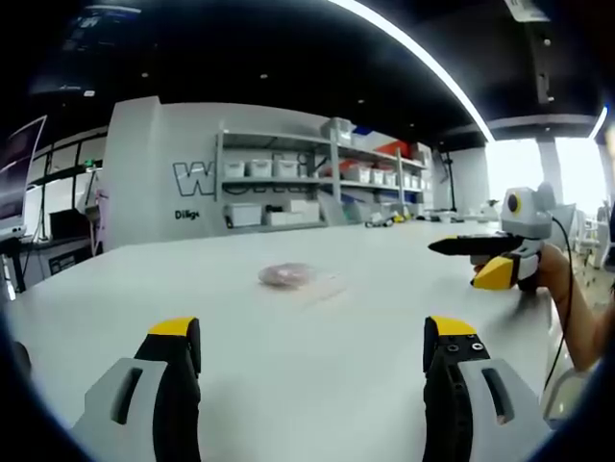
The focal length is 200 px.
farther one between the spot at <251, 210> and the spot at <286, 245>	the spot at <251, 210>
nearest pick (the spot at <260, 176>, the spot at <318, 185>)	the spot at <260, 176>
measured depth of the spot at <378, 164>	12.5 feet
